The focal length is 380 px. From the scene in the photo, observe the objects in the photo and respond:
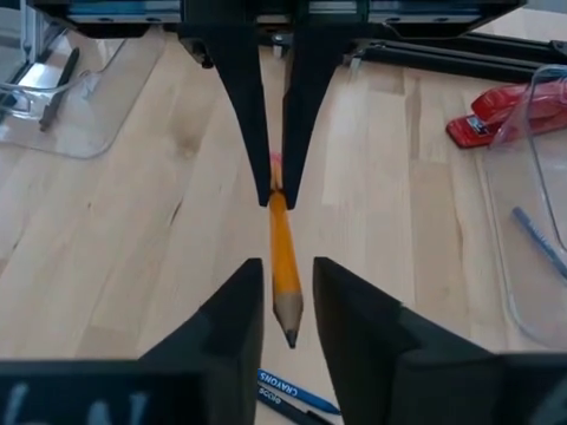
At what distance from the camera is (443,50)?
0.54 metres

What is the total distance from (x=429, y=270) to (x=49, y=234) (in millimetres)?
367

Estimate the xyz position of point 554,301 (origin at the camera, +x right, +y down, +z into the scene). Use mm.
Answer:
(252, 83, 374)

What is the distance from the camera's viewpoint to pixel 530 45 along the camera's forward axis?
55.4 centimetres

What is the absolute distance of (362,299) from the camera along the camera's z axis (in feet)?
0.26

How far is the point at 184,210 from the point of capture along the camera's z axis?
0.39 meters

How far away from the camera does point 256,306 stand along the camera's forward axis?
7.8cm

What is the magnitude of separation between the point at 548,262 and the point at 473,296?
0.09 m

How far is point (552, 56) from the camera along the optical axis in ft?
1.81

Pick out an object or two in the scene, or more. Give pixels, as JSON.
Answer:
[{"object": "pencil", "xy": [282, 262]}]

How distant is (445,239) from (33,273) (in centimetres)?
39.7

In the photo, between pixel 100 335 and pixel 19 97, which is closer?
pixel 100 335

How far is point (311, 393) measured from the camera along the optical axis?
307mm

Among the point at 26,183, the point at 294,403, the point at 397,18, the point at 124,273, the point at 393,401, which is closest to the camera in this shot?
the point at 393,401

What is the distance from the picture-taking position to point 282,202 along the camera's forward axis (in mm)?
163

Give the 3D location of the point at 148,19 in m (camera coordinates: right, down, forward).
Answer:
(-0.057, -0.081, 0.157)

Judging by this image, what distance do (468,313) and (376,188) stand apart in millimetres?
150

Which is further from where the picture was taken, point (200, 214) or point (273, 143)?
point (273, 143)
